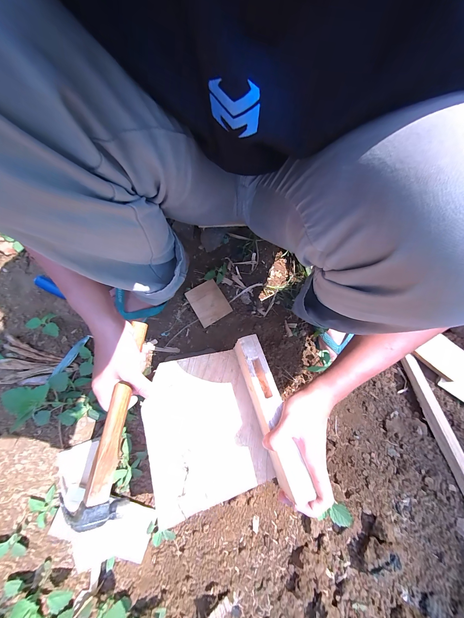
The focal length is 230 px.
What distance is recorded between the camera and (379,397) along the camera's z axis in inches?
20.14

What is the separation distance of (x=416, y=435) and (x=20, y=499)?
73.6 cm

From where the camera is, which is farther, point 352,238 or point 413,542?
point 413,542

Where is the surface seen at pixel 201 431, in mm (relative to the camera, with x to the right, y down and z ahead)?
(-47, 189, 354)

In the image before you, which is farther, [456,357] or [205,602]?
[456,357]

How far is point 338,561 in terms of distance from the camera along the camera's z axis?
351 mm

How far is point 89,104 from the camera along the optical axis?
133 millimetres

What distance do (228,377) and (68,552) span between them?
0.417 m

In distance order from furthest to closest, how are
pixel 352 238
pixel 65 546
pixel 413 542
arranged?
pixel 65 546, pixel 413 542, pixel 352 238

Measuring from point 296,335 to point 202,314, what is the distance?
0.226 metres

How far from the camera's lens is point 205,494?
1.047 ft

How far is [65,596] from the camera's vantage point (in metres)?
0.351

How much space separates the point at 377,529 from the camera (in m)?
0.345

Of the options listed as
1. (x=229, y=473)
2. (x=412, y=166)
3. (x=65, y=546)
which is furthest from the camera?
(x=65, y=546)

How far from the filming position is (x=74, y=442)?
0.439 metres

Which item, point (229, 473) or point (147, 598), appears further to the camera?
point (147, 598)

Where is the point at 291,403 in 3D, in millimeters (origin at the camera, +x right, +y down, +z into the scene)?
(80, 128, 309)

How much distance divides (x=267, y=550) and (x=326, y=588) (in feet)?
0.319

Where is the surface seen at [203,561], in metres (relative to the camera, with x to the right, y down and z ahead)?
(-0.046, 0.405, 0.368)

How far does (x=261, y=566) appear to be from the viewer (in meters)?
0.352

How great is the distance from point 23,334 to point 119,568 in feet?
1.530

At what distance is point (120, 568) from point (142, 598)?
5.9 cm

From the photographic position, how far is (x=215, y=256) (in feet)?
1.992
